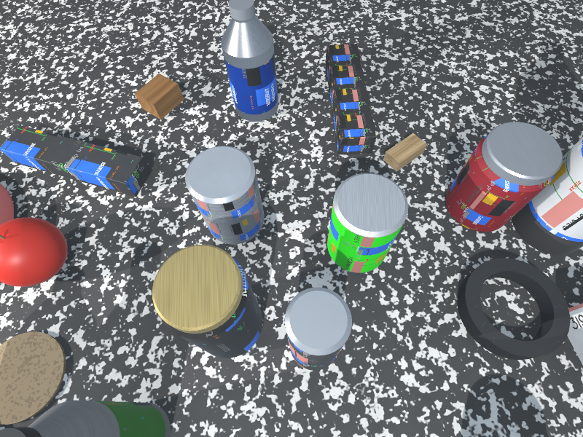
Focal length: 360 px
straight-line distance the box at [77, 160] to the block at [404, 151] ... 443 mm
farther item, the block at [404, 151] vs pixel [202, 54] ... Pixel [202, 54]
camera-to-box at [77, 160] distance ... 486 mm
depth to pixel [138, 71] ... 614 mm
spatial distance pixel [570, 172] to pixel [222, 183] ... 350 mm
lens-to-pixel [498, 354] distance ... 388 mm
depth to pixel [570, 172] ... 362 mm
